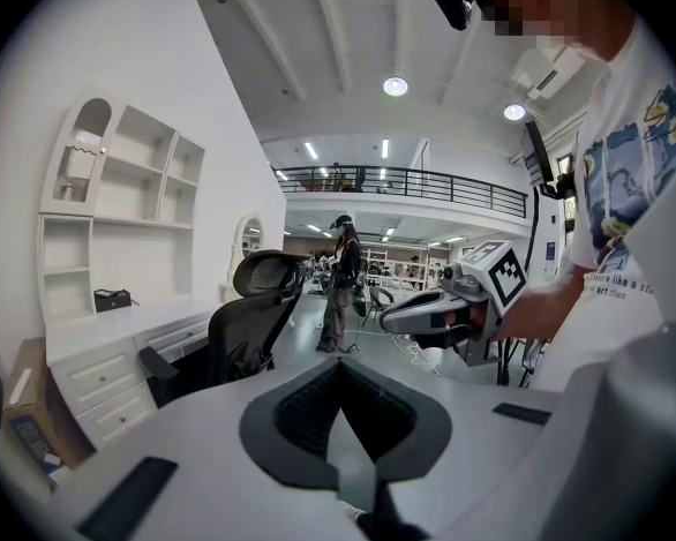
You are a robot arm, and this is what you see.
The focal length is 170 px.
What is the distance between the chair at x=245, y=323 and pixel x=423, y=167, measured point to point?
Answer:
6.37 m.
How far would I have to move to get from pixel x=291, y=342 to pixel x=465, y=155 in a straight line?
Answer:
6.70 m.
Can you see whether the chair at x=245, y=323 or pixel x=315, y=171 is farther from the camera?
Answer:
Pixel x=315, y=171.
